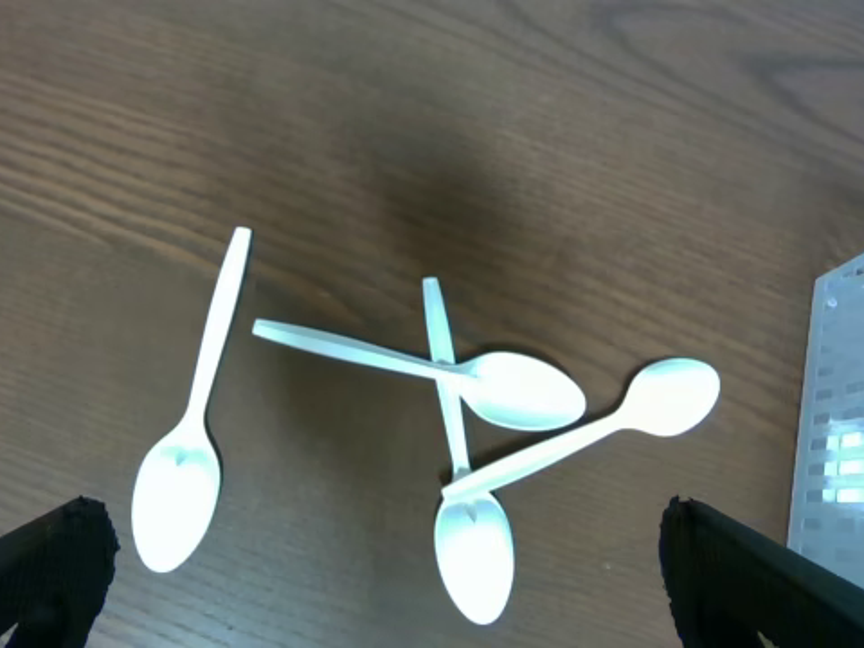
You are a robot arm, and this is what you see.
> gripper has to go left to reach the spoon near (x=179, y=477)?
yes
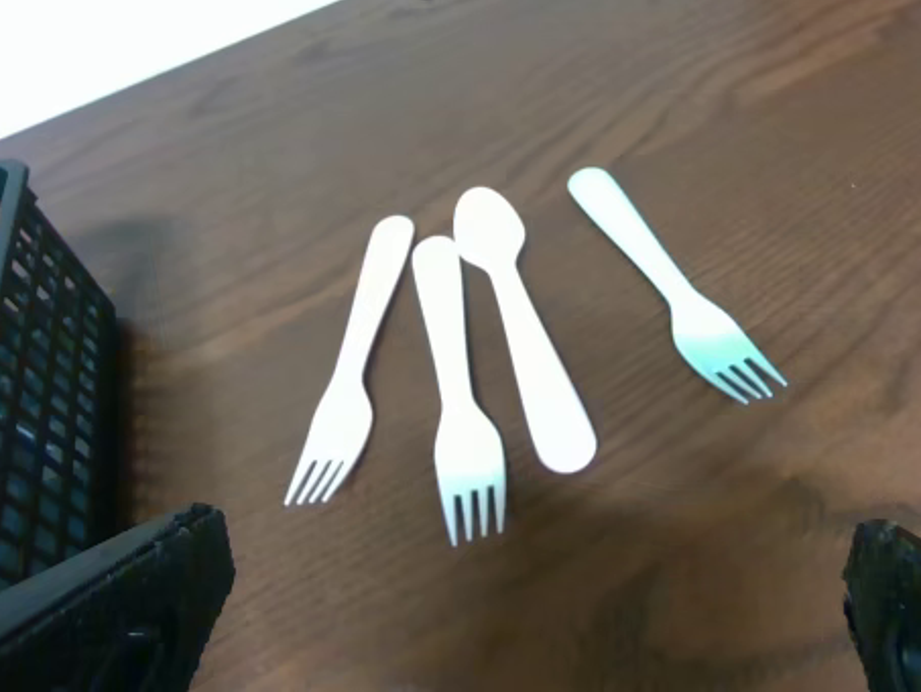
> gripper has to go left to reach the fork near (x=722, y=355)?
no
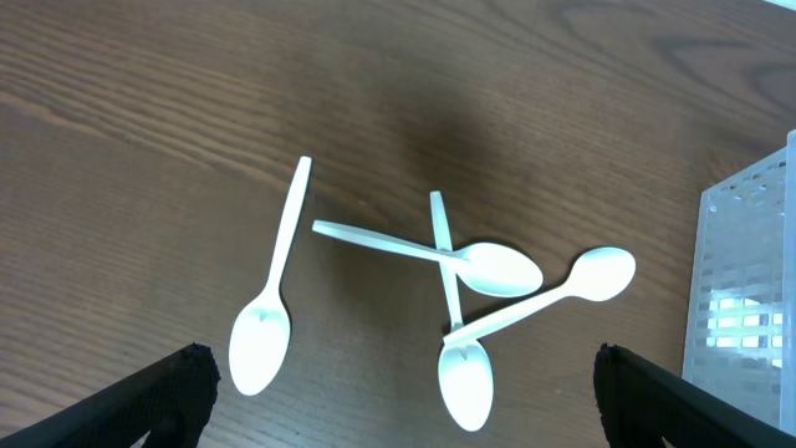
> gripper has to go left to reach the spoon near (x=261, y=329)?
yes
